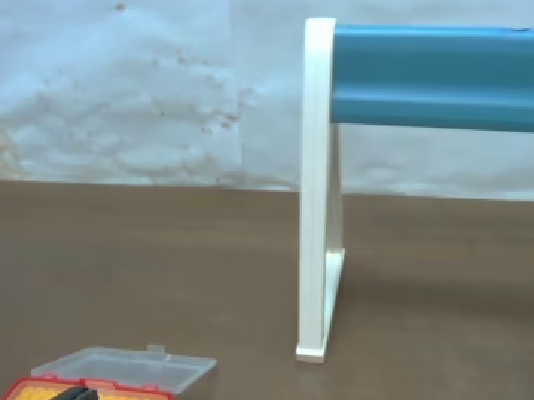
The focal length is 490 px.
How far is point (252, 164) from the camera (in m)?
0.704
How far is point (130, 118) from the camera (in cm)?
69.0
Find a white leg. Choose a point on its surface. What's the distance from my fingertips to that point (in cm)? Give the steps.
Where the fingertips would meet: at (315, 393), depth ≈ 9.9 cm
White leg: at (322, 216), depth ≈ 39.7 cm
Forward = object depth - fingertip depth = 39.7 - 9.9 = 29.8 cm
Right of the fingertips ≈ 0.6 cm
Down from the fingertips ≈ -5.3 cm
Straight-line distance = √(forward² + right² + down²) = √(29.8² + 0.6² + (-5.3)²) = 30.3 cm
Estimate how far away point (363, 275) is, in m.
0.555
